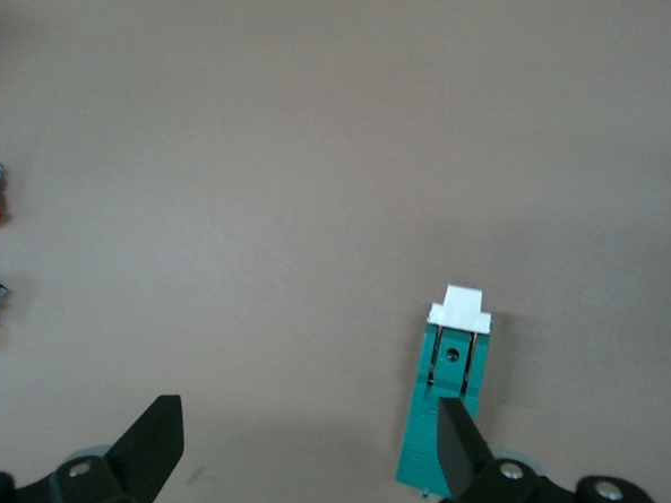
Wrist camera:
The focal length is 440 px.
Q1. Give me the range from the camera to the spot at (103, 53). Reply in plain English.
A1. Close to 49.4 cm.

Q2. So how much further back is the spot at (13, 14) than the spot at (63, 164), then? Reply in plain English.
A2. Roughly 8.1 cm.

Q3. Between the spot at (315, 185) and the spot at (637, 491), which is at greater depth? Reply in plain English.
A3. the spot at (315, 185)

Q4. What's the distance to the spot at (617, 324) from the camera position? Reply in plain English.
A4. Looks like 29.9 cm.

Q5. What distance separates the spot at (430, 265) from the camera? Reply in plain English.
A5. About 34.3 cm from the camera.

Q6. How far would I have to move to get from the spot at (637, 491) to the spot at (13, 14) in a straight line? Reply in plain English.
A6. I get 74.3 cm.

